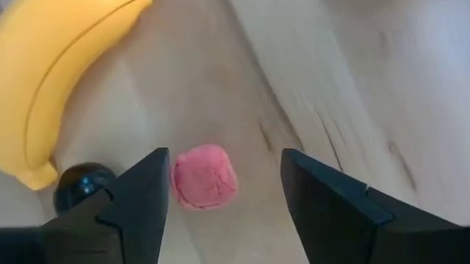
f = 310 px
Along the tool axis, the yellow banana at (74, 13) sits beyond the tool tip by 16 mm.
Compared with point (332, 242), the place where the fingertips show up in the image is higher.
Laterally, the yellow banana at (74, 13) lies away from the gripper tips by 56 mm left.
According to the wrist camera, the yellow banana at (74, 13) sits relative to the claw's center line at 49 mm up.
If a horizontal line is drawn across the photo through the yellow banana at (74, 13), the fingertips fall below it.
